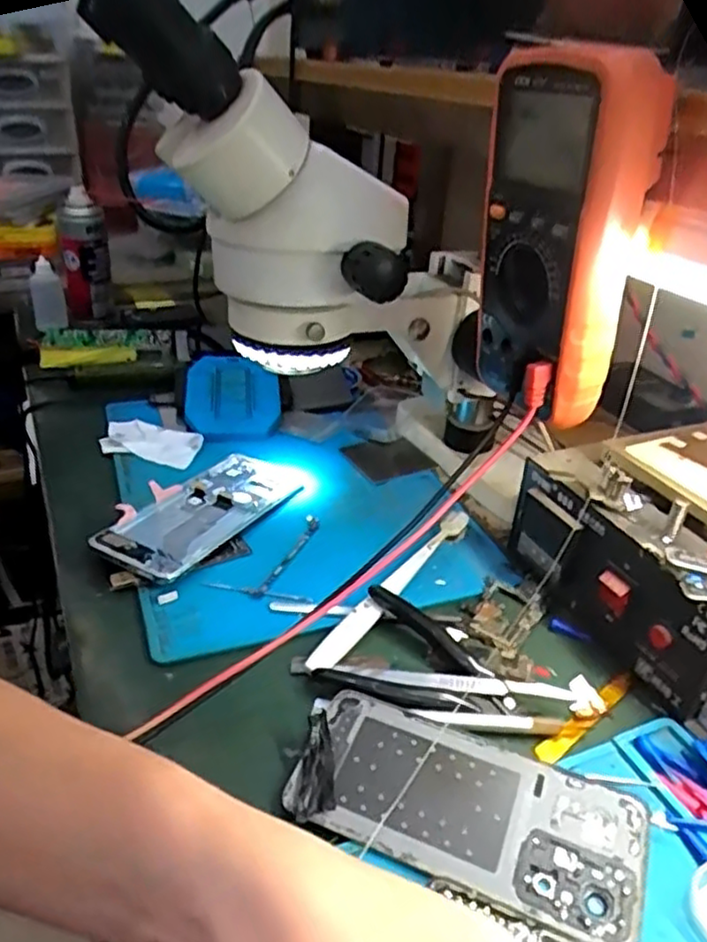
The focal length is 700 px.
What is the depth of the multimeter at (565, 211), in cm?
36.7
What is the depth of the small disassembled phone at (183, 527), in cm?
52.2
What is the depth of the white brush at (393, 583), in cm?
45.8
